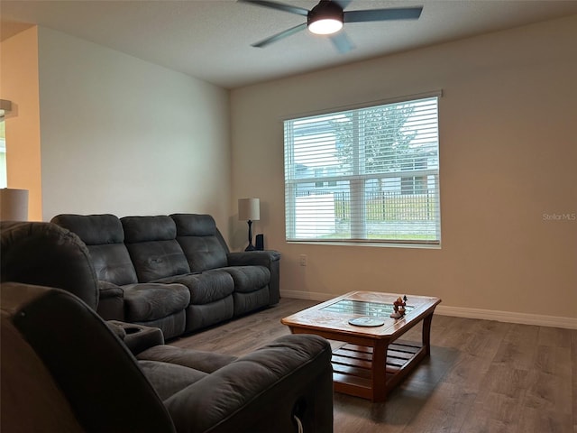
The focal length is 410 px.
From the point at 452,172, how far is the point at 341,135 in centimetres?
132

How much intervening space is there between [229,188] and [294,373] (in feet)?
14.8

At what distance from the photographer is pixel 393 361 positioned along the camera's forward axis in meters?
2.70

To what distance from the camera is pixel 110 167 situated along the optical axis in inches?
163

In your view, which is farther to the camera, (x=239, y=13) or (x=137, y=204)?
(x=137, y=204)

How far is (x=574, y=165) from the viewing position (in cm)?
357

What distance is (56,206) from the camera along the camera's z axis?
366 centimetres

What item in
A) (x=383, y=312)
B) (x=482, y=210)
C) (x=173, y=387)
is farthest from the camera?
(x=482, y=210)

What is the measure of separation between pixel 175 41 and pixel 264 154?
1.79 meters

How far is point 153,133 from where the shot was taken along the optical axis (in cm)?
458

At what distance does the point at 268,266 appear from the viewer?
4.45 m

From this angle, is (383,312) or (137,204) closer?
(383,312)

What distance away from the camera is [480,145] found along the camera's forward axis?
3967 mm

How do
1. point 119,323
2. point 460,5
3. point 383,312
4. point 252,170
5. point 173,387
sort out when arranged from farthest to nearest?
point 252,170 → point 460,5 → point 383,312 → point 119,323 → point 173,387

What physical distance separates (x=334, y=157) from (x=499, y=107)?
5.79ft

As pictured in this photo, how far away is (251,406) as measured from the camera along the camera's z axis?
1.08m

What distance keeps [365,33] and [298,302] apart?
2907mm

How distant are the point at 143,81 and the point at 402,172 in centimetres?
295

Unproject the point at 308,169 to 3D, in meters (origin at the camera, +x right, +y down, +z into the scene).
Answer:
(0.25, -0.58, 5.05)

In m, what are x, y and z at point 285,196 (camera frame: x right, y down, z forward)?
(-0.04, -0.25, 5.20)

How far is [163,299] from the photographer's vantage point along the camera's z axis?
3.22 metres

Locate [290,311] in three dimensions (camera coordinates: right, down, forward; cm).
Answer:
(2, 99, 430)
